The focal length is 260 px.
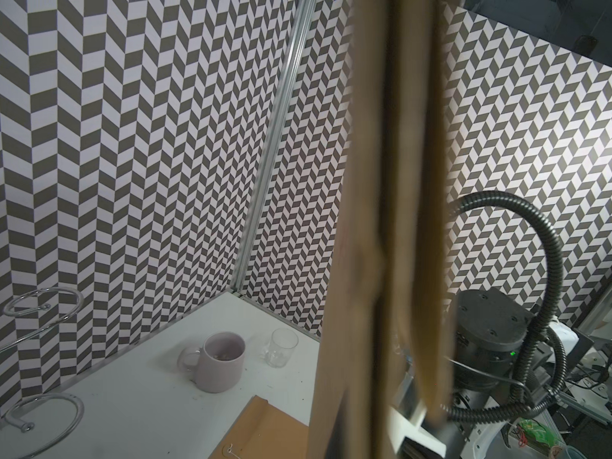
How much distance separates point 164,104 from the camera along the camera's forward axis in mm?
519

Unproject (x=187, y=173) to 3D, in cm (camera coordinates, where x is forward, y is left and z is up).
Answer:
(61.9, 25.1, 11.2)

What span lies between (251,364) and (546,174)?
0.880m

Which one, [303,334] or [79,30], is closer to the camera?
[79,30]

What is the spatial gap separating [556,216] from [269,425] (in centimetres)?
84.0

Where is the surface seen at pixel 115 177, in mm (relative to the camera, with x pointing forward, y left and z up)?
(498, 316, 79)

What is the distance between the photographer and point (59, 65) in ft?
1.286

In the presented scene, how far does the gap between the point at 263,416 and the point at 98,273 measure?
1.389 feet

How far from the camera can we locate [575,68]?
1.682ft

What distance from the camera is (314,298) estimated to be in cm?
87.2

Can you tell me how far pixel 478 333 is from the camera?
172mm

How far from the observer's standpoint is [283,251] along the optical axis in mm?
887

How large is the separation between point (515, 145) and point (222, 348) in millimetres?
865

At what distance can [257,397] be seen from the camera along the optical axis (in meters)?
0.603

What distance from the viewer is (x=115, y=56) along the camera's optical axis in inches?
17.09

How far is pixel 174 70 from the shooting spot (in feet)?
1.677

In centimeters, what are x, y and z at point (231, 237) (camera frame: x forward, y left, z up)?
(84.4, 22.3, -3.0)

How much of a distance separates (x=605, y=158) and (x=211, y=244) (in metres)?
1.020

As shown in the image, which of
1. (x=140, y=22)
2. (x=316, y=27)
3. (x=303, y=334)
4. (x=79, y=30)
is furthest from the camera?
(x=303, y=334)

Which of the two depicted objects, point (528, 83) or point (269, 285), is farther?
point (269, 285)

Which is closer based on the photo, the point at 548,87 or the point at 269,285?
the point at 548,87

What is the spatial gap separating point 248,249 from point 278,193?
0.704 ft

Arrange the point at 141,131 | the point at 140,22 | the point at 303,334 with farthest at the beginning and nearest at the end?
1. the point at 303,334
2. the point at 141,131
3. the point at 140,22
